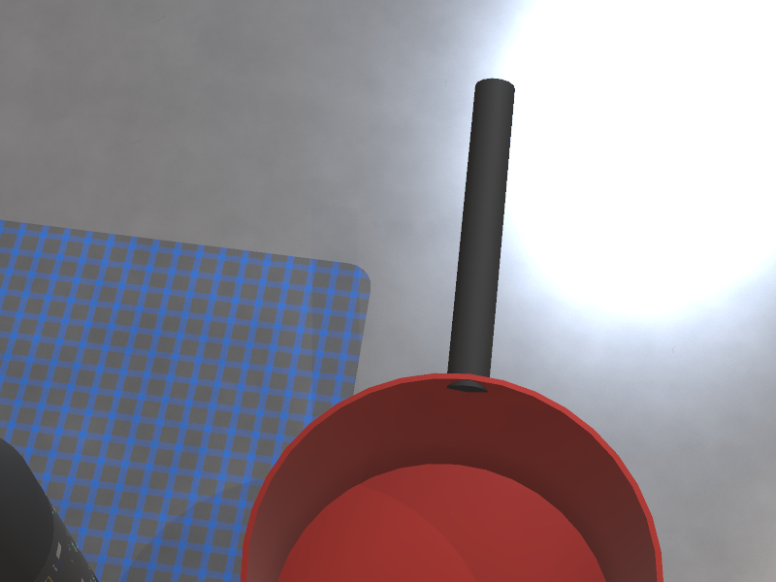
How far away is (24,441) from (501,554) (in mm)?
283

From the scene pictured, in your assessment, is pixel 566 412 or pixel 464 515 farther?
pixel 464 515

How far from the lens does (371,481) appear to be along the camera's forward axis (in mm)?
800

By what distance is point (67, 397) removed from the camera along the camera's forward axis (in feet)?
2.72

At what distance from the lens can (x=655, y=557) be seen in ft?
2.19

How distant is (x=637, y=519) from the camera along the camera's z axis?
2.259ft

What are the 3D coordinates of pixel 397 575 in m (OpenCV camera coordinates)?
(0.005, 0.157, 0.774)

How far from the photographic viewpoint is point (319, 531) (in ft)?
2.58

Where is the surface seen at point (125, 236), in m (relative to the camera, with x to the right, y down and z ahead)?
(-0.165, -0.034, 0.881)

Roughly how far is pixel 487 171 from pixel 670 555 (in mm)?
240

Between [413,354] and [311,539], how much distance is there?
131 mm

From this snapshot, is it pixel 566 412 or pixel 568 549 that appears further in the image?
pixel 568 549

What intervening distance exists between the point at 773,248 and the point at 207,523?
0.39m

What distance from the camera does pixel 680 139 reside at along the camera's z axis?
91.9 centimetres

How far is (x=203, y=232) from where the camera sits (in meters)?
0.88

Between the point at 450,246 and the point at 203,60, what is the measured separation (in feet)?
0.72

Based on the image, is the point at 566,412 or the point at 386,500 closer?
the point at 566,412

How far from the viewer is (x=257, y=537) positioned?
68.8cm

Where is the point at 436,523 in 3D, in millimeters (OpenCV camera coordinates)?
(27, 131, 789)

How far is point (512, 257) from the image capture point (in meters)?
0.88

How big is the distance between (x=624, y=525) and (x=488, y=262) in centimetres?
15.1
